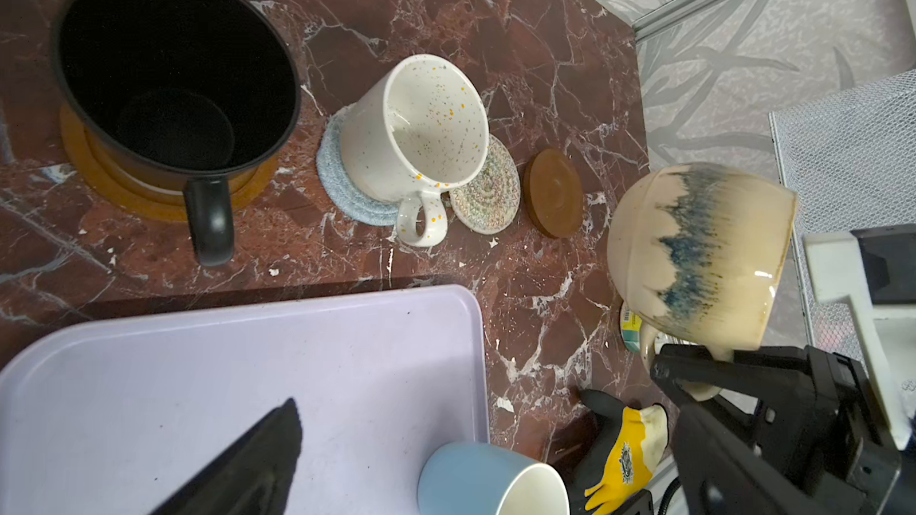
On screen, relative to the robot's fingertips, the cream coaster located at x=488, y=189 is higher.
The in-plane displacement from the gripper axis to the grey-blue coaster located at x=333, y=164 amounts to 0.121 m left and 0.024 m down.
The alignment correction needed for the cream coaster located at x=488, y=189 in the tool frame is 0.007 m right and 0.086 m down.
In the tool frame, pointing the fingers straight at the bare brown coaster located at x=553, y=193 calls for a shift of 0.092 m right and 0.119 m down.
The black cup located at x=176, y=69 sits 0.230 m from the camera.
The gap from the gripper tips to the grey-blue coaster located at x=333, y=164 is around 0.267 m.
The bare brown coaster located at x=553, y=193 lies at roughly 0.496 m from the camera.
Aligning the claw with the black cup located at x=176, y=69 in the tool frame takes 0.182 m left and 0.054 m up.
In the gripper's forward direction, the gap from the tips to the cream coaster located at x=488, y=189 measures 0.327 m.
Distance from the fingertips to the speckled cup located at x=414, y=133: 0.292 m.
